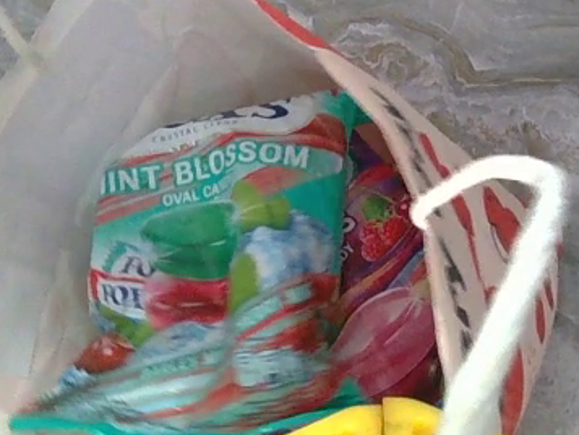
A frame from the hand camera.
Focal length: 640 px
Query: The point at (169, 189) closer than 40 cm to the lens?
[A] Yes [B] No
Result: [A]
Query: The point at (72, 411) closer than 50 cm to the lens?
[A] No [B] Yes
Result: [B]
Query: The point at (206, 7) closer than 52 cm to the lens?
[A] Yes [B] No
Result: [A]
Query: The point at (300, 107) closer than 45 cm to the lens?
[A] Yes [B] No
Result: [A]
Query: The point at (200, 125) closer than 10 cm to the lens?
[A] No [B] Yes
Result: [A]
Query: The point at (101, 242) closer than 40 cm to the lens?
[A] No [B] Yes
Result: [B]
